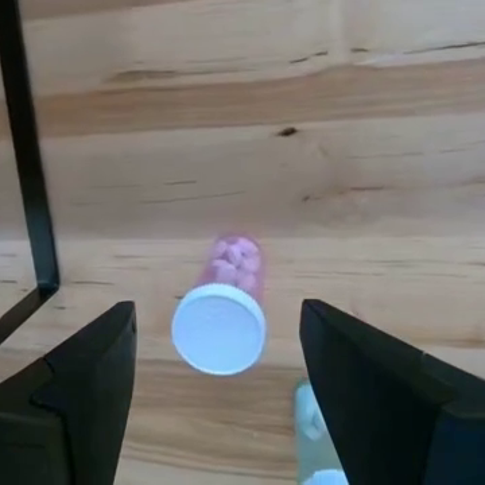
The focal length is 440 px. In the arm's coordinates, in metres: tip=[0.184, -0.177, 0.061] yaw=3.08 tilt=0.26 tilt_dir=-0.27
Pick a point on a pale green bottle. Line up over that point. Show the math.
Pale green bottle: pixel (314, 430)
Where the gripper would land: (234, 298)
Error right in the image ≈ 0.029 m
Error up in the image ≈ -0.071 m
Image right, in the arm's axes = (cos(yaw), sin(yaw)) = (cos(3.08), sin(3.08)) = (-0.998, 0.062)
Image up, in the arm's axes = (-sin(yaw), cos(yaw)) = (-0.062, -0.998)
Move = error right × image right + error up × image up = 0.029 × (-0.998, 0.062) + (-0.071) × (-0.062, -0.998) = (-0.025, 0.073) m
Goal = tip + move = (0.184, -0.177) + (-0.025, 0.073) = (0.159, -0.104) m
Length of the move = √((-0.025)² + 0.073²) = 0.077 m
Lined up before moving (within 0.02 m)? 0.077 ≥ 0.02, so no
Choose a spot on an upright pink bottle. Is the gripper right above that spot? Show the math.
Upright pink bottle: pixel (218, 319)
Where the gripper would land: (234, 298)
Error right in the image ≈ -0.004 m
Error up in the image ≈ -0.007 m
Image right, in the arm's axes = (cos(yaw), sin(yaw)) = (cos(3.08), sin(3.08)) = (-0.998, 0.062)
Image up, in the arm's axes = (-sin(yaw), cos(yaw)) = (-0.062, -0.998)
Move = error right × image right + error up × image up = -0.004 × (-0.998, 0.062) + (-0.007) × (-0.062, -0.998) = (0.004, 0.007) m
Goal = tip + move = (0.184, -0.177) + (0.004, 0.007) = (0.188, -0.170) m
Length of the move = √(0.004² + 0.007²) = 0.008 m
Lined up (within 0.02 m)? 0.008 < 0.02, so yes
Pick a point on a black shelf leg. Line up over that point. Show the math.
Black shelf leg: pixel (26, 175)
Where the gripper would land: (234, 298)
Error right in the image ≈ -0.098 m
Error up in the image ≈ 0.021 m
Image right, in the arm's axes = (cos(yaw), sin(yaw)) = (cos(3.08), sin(3.08)) = (-0.998, 0.062)
Image up, in the arm's axes = (-sin(yaw), cos(yaw)) = (-0.062, -0.998)
Move = error right × image right + error up × image up = -0.098 × (-0.998, 0.062) + 0.021 × (-0.062, -0.998) = (0.097, -0.027) m
Goal = tip + move = (0.184, -0.177) + (0.097, -0.027) = (0.281, -0.204) m
Length of the move = √(0.097² + (-0.027)²) = 0.101 m
Lined up before moving (within 0.02 m)? 0.101 ≥ 0.02, so no
